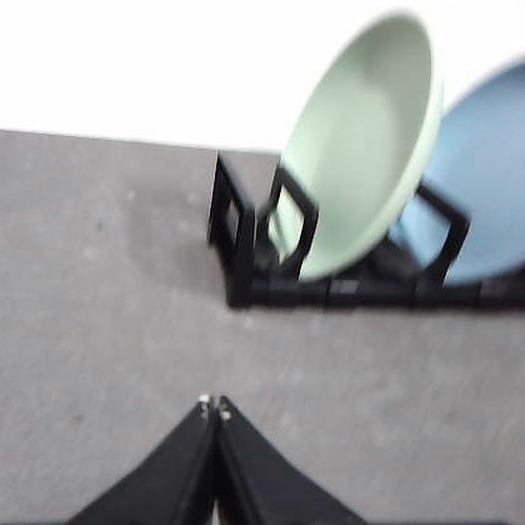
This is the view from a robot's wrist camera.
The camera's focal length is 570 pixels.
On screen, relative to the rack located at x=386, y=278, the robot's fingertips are lower.
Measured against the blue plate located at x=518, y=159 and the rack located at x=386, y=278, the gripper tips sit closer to the rack.
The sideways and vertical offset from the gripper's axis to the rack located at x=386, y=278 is 139 mm to the right and 71 mm down.
